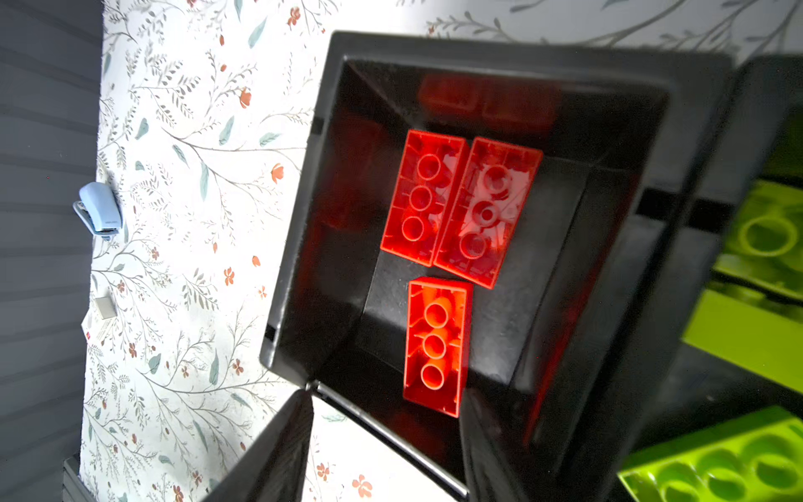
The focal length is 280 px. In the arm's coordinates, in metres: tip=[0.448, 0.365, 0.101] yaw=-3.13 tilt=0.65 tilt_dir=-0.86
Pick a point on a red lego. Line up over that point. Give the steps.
Red lego: pixel (439, 300)
Going straight down, the gripper lands at: (440, 353)
Gap right in the image ≈ -0.001 m
Gap up in the image ≈ 0.026 m
Image right, in the arm's axes = (cos(yaw), sin(yaw)) = (cos(-3.13), sin(-3.13)) = (-1.000, -0.012)
Image up, in the arm's axes = (-sin(yaw), cos(yaw)) = (0.012, -1.000)
Move = gap right * image right + gap up * image up = -0.001 * (-1.000, -0.012) + 0.026 * (0.012, -1.000) = (0.001, -0.026) m
Goal = tip + move = (0.448, 0.365) + (0.001, -0.026) = (0.449, 0.339) m
Length of the move = sqrt(0.001^2 + (-0.026)^2) = 0.026 m
Lined up to begin with (within 0.02 m)? 0.026 >= 0.02, so no
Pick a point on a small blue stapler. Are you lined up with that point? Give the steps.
Small blue stapler: pixel (96, 208)
Going straight down, the gripper lands at: (440, 353)
Gap right in the image ≈ -0.402 m
Gap up in the image ≈ 0.093 m
Image right, in the arm's axes = (cos(yaw), sin(yaw)) = (cos(-3.13), sin(-3.13)) = (-1.000, -0.012)
Image up, in the arm's axes = (-sin(yaw), cos(yaw)) = (0.012, -1.000)
Move = gap right * image right + gap up * image up = -0.402 * (-1.000, -0.012) + 0.093 * (0.012, -1.000) = (0.403, -0.088) m
Goal = tip + move = (0.448, 0.365) + (0.403, -0.088) = (0.851, 0.277) m
Length of the move = sqrt(0.403^2 + (-0.088)^2) = 0.412 m
Lined up (within 0.02 m)? 0.412 >= 0.02, so no
